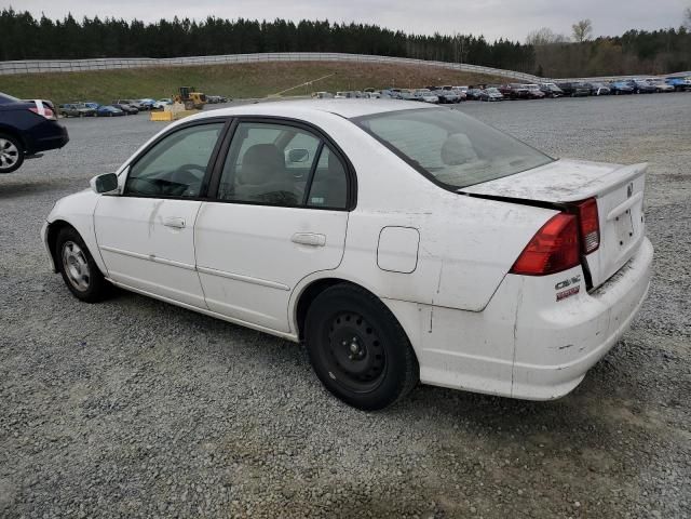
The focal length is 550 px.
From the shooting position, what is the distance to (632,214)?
2930mm

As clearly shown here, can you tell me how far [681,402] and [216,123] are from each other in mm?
3179

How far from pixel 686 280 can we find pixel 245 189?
3.71 metres

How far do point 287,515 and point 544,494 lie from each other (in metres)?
1.10

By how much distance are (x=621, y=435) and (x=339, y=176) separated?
1.90 metres

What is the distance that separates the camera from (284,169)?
10.6 ft

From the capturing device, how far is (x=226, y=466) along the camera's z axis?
2.63 metres

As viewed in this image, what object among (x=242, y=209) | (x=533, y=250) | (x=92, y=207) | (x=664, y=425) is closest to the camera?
(x=533, y=250)

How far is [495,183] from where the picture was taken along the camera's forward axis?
2.68 metres

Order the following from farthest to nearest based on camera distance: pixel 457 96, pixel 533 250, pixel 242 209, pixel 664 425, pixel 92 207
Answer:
pixel 457 96 > pixel 92 207 > pixel 242 209 > pixel 664 425 > pixel 533 250

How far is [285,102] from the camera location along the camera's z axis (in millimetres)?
3617

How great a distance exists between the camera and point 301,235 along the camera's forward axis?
9.59 feet

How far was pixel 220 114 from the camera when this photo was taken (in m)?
3.63

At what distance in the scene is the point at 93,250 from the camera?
14.3ft

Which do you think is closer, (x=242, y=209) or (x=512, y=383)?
(x=512, y=383)

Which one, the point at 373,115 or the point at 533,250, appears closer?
the point at 533,250

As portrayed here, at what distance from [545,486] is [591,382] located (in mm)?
973

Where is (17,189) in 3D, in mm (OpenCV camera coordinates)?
(-6478, -1377, 10867)

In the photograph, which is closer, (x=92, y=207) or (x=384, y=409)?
(x=384, y=409)

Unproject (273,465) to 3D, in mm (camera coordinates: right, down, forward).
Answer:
(-342, 981, 2621)

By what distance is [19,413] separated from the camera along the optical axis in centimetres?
313

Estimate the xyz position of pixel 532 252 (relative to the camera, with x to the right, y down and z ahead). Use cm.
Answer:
(78, -3, 228)

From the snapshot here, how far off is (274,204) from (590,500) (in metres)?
2.11
